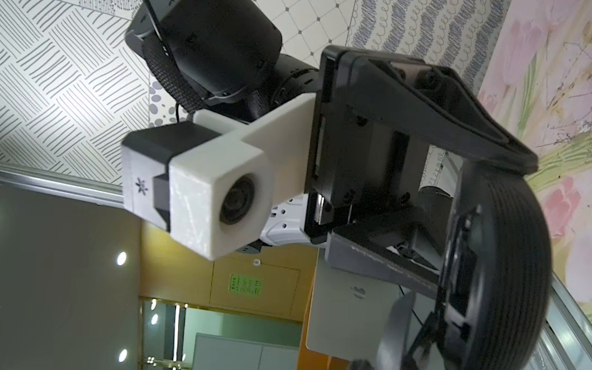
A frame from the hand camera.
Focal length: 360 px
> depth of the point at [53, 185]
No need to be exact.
86 centimetres
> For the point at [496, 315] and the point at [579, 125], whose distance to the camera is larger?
the point at [579, 125]
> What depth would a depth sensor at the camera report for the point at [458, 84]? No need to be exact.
16 centimetres
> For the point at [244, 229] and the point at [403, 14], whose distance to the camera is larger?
the point at [403, 14]
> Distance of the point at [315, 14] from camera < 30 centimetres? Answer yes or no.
no
